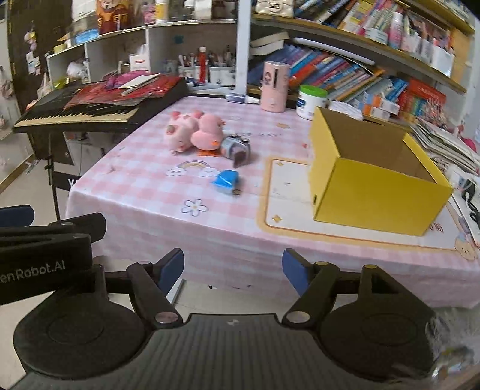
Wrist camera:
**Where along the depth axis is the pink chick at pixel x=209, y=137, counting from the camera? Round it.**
Approximately 43 cm.

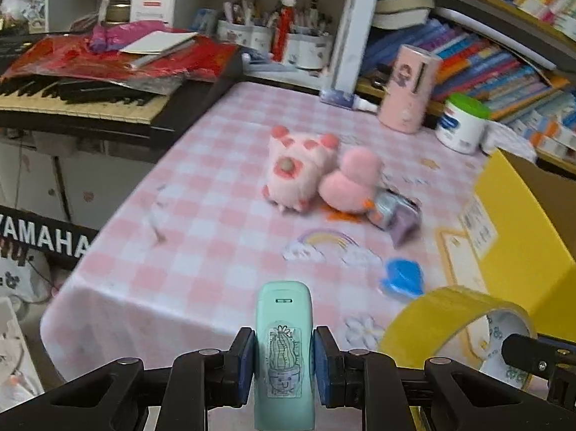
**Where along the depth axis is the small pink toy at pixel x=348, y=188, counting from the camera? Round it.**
Approximately 40 cm.

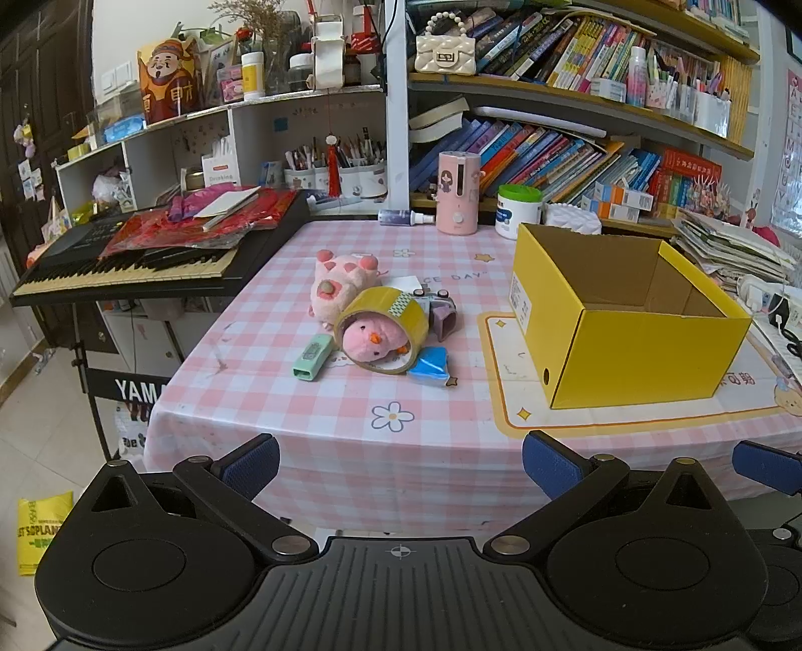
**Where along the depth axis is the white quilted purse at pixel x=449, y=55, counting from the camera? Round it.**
Approximately 58 cm.

